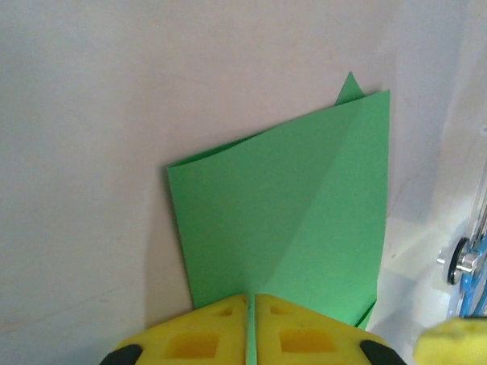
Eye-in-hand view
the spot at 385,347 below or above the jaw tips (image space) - below
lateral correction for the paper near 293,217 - right
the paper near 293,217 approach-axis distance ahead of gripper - 1.8 cm
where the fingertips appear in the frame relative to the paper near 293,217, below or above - below
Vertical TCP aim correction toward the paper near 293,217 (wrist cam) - up
